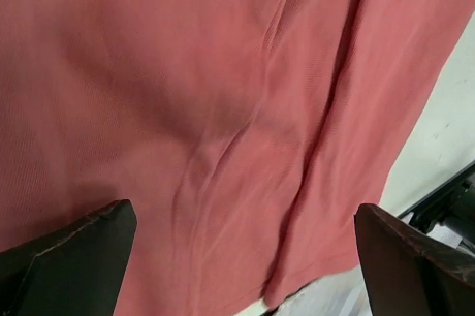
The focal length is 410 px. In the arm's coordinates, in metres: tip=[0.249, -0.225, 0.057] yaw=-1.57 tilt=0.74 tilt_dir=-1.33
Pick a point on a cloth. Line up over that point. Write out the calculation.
Cloth: pixel (225, 71)
Going straight down, the gripper lands at: (200, 174)
Offset right in the picture ≈ 0.016 m
Offset up in the picture ≈ 0.039 m
Picture right, in the arm's axes = (cos(yaw), sin(yaw)) = (cos(-1.57), sin(-1.57)) = (0.001, -1.000)
Picture up, in the arm's axes = (-sin(yaw), cos(yaw)) = (1.000, 0.001)
Move = offset right · picture right + offset up · picture up = 0.016 · (0.001, -1.000) + 0.039 · (1.000, 0.001) = (0.039, -0.016) m
Goal = tip + move = (0.249, -0.225) + (0.039, -0.016) = (0.288, -0.241) m
Length of the move = √(0.039² + (-0.016)²) = 0.042 m
Lined up already (within 0.02 m)? 0.042 ≥ 0.02, so no
